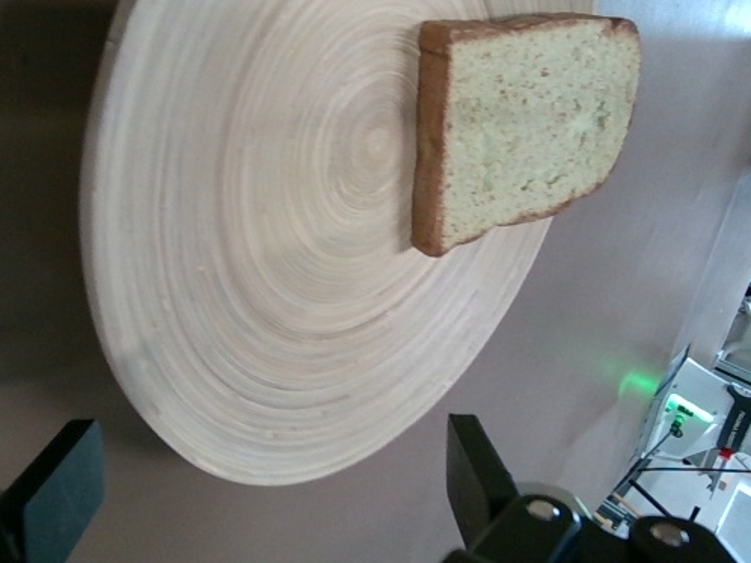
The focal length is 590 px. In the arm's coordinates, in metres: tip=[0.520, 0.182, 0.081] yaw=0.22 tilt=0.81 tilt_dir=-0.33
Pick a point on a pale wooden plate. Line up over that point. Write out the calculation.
Pale wooden plate: at (276, 329)
Spot straight below the gripper: (181, 340)
Offset right in the image ≈ 0.050 m
Offset up in the image ≈ -0.032 m
Image right, in the arm's axes = (cos(yaw), sin(yaw)) = (cos(0.22), sin(0.22)) = (0.976, 0.218)
Image up, in the arm's axes = (-sin(yaw), cos(yaw)) = (-0.218, 0.976)
Move = offset right × image right + offset up × image up = 0.050 × (0.976, 0.218) + (-0.032) × (-0.218, 0.976) = (0.056, -0.020) m
Target = tip + move = (0.520, 0.182) + (0.056, -0.020) = (0.576, 0.162) m
Distance to move = √(0.056² + (-0.020)²) = 0.059 m
Already lined up (within 0.02 m)? 0.059 ≥ 0.02, so no
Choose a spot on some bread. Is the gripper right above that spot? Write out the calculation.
Bread: at (525, 101)
Spot straight below the gripper: (181, 340)
Offset right in the image ≈ 0.197 m
Offset up in the image ≈ 0.042 m
Image right, in the arm's axes = (cos(yaw), sin(yaw)) = (cos(0.22), sin(0.22)) = (0.976, 0.218)
Image up, in the arm's axes = (-sin(yaw), cos(yaw)) = (-0.218, 0.976)
Move = offset right × image right + offset up × image up = 0.197 × (0.976, 0.218) + 0.042 × (-0.218, 0.976) = (0.183, 0.084) m
Target = tip + move = (0.520, 0.182) + (0.183, 0.084) = (0.703, 0.266) m
Distance to move = √(0.183² + 0.084²) = 0.201 m
Lined up (within 0.02 m)? 0.201 ≥ 0.02, so no
